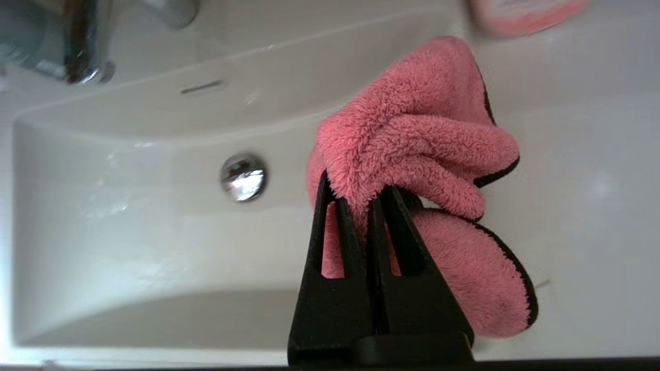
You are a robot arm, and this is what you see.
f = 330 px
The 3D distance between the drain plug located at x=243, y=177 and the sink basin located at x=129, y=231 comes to 20.9 cm.
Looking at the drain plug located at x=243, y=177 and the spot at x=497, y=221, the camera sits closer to the spot at x=497, y=221.
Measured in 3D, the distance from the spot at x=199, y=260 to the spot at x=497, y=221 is 41.3 cm.
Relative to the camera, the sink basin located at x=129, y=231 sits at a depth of 52.4 cm.
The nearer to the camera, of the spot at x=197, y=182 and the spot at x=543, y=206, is the spot at x=543, y=206.
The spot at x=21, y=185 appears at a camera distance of 46.4 cm.
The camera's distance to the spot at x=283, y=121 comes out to 44.8 cm.
